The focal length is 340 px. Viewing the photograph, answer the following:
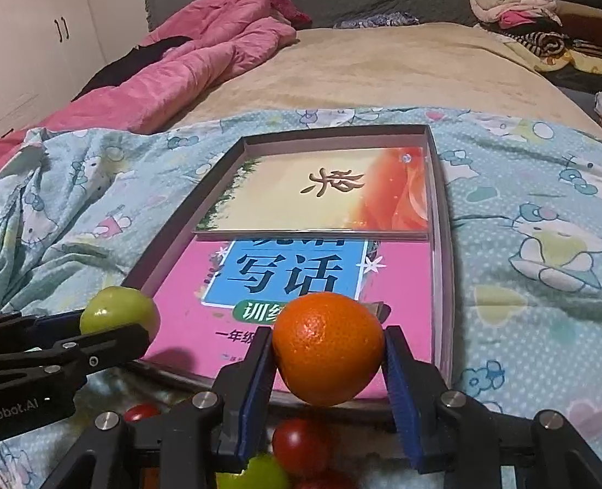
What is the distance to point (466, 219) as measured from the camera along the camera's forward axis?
0.243m

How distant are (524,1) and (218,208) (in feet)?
5.116

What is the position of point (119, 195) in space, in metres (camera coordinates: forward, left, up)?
(0.406, 0.248, 0.067)

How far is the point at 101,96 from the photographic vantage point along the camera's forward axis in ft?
2.011

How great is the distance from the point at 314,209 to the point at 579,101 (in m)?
1.412

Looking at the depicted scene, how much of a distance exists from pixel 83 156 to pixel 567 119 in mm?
777

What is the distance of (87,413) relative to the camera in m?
0.177

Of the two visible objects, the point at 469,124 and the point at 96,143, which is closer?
the point at 469,124

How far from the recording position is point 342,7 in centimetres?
152.4

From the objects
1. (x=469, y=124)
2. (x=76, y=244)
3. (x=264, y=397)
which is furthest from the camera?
(x=469, y=124)

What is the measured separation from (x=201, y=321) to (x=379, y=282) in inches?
4.93

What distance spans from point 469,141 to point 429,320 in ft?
0.835

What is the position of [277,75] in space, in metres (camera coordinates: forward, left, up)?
(0.767, 0.065, 0.426)

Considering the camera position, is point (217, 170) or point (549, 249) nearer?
point (549, 249)

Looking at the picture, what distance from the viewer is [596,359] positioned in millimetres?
135

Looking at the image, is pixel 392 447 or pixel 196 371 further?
pixel 196 371

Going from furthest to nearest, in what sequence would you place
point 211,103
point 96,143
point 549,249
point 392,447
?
1. point 211,103
2. point 96,143
3. point 549,249
4. point 392,447

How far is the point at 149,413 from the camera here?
0.167m

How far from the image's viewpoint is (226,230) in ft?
0.936

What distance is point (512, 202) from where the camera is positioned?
23.6cm

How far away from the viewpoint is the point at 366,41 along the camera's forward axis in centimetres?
100.4

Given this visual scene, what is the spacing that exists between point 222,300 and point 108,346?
10.5cm

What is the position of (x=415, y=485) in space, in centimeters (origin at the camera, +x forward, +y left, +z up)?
(12.1, -5.1, -11.4)
